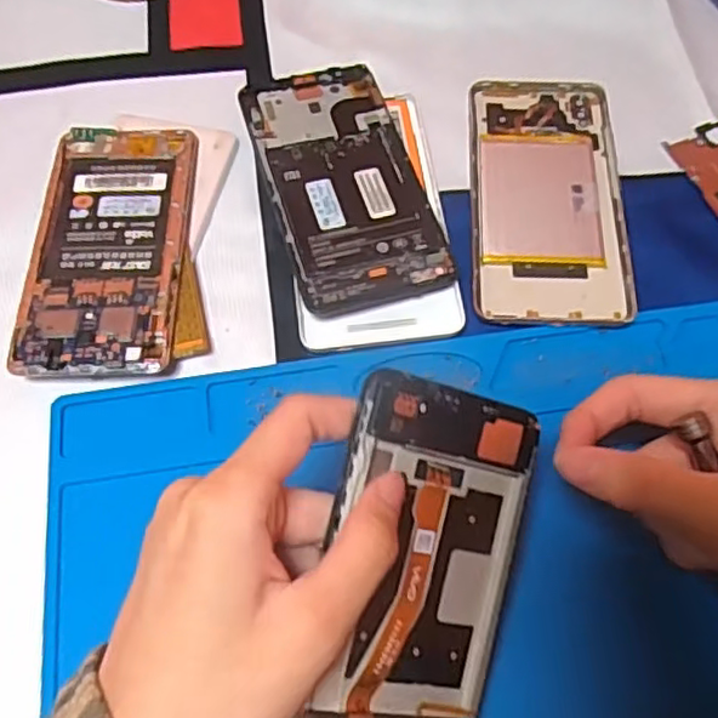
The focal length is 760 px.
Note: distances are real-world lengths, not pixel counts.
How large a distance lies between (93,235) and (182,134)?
7.3 centimetres

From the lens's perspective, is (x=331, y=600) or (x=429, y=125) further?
(x=429, y=125)

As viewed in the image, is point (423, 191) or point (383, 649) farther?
point (423, 191)

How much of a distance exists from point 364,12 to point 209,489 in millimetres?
344

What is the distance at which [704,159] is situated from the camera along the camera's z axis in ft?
1.292

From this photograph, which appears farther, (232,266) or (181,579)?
(232,266)

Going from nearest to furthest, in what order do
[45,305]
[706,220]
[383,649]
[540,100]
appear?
[383,649]
[45,305]
[706,220]
[540,100]

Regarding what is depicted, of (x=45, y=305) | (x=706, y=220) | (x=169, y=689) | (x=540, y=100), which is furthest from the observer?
(x=540, y=100)

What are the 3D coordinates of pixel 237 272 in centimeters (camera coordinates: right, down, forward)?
(-6.0, -4.2, 37.0)

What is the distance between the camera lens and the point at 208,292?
14.32 inches

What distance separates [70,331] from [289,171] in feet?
0.429

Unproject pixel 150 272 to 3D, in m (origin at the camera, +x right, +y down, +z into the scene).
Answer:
(-0.097, -0.041, 0.354)

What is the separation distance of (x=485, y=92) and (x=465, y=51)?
0.100ft

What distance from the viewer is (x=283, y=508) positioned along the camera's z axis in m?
0.223

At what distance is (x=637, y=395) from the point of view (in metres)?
0.271

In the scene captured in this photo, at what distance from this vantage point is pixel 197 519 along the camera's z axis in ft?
0.662

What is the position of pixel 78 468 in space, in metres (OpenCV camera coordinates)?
(-0.120, 0.047, 0.324)

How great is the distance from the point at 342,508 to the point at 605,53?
325 mm

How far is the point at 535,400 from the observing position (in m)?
0.336

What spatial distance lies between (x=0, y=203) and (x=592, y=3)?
1.141 feet

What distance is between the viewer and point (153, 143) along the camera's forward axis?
0.389 meters

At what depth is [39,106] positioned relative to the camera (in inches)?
16.73

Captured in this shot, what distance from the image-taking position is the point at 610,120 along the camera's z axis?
407mm
